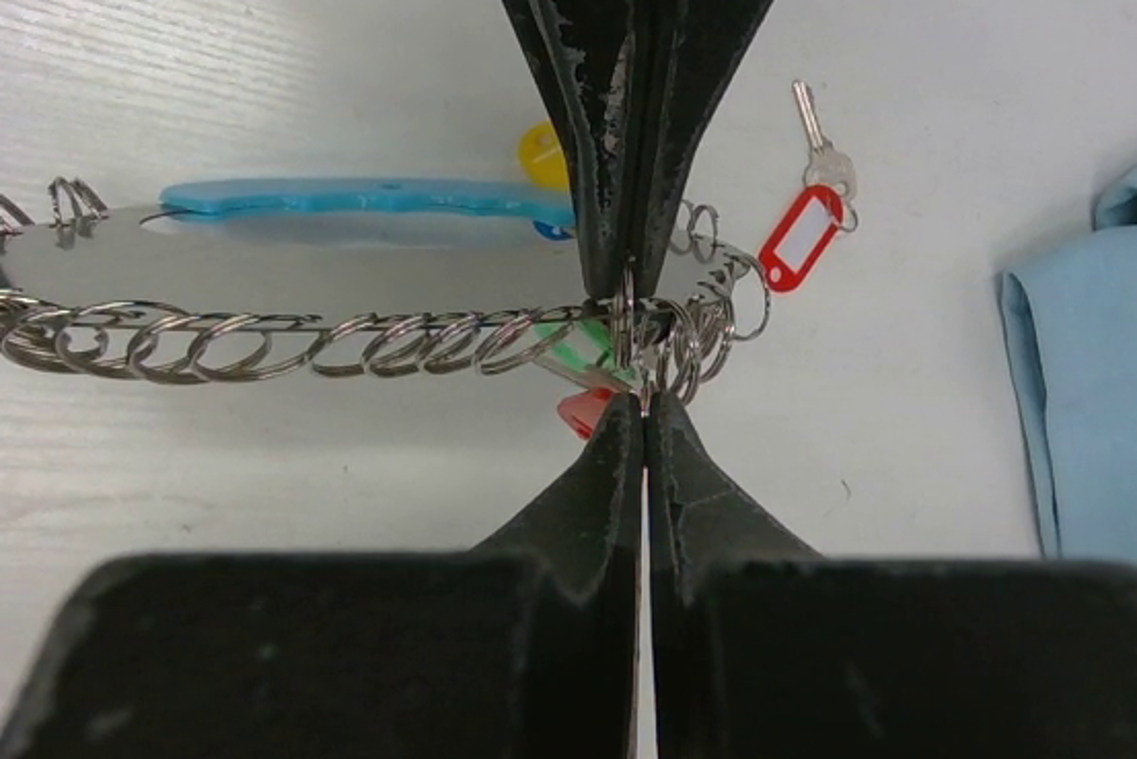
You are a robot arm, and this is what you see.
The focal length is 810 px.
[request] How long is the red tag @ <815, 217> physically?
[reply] Roughly 4.7 centimetres.
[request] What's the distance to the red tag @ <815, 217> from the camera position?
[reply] Somewhere near 32.2 centimetres.
